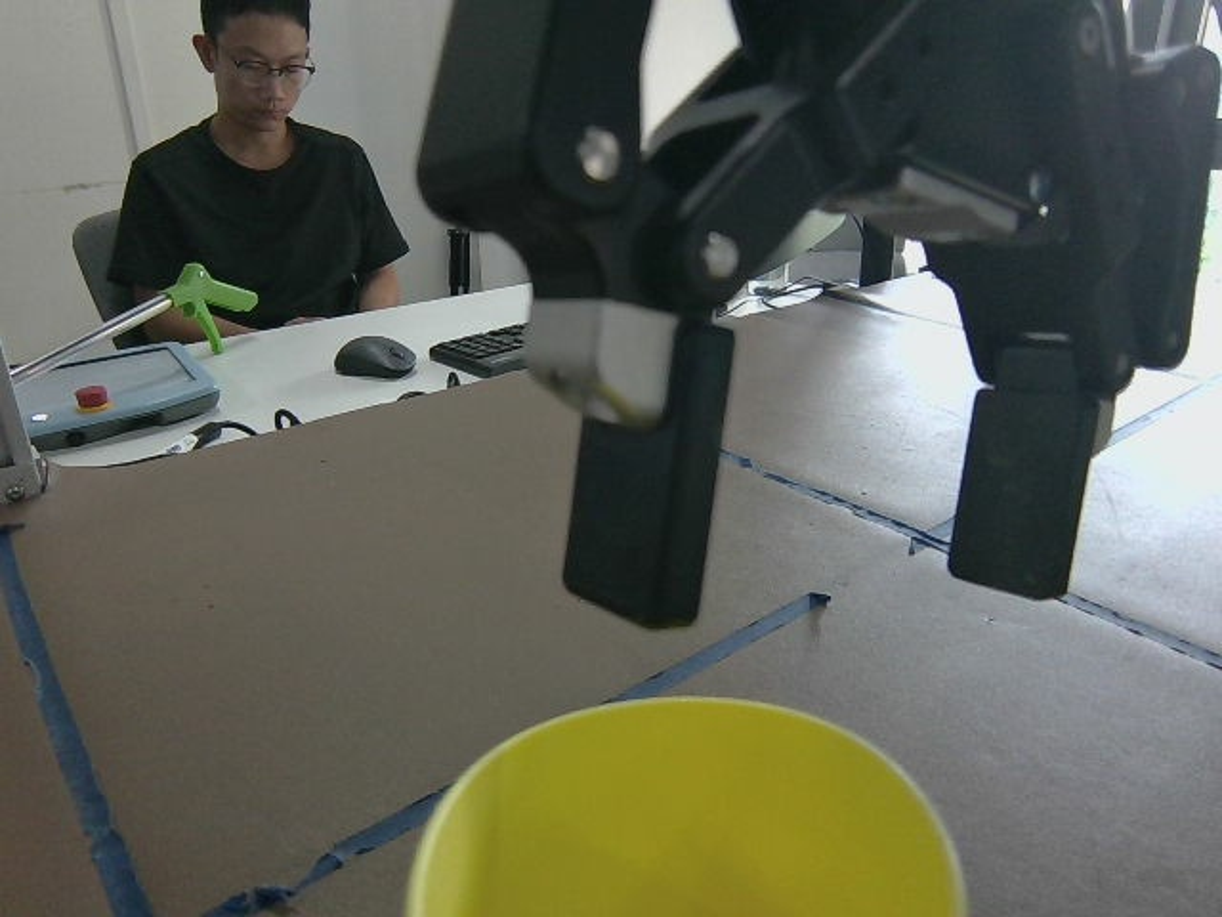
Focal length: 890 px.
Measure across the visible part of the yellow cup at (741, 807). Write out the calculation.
Real size ≈ 6.9 cm
Edges: (438, 807), (930, 807)
Apparent size = 930 - 438 = 492 px
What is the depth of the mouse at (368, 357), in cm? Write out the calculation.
Real size ≈ 9.6 cm
Edges: (337, 357), (415, 357)
Apparent size = 415 - 337 = 78 px
Depth = focal length × real size / apparent size = 890 × 9.6 / 78 = 109.5 cm
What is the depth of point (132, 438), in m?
0.905
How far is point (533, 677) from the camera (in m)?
0.381
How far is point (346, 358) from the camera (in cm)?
109.4
